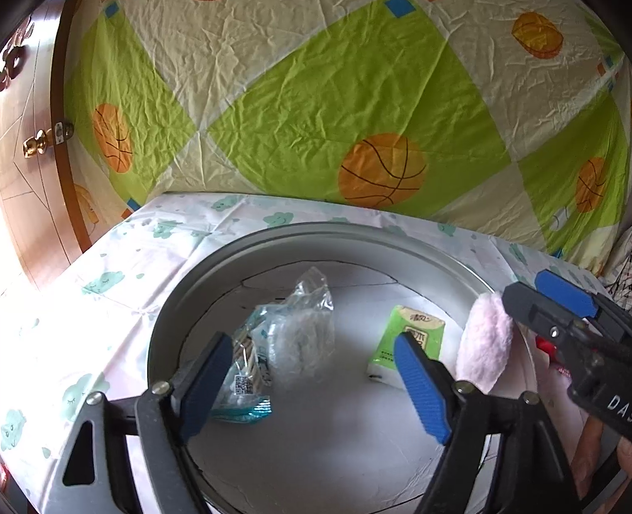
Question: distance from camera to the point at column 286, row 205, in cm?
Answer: I'd estimate 44.2 centimeters.

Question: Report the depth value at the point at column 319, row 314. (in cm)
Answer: Roughly 17.3 centimeters.

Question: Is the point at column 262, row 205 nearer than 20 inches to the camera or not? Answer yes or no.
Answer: yes

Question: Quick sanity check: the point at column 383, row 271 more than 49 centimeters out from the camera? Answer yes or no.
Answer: no

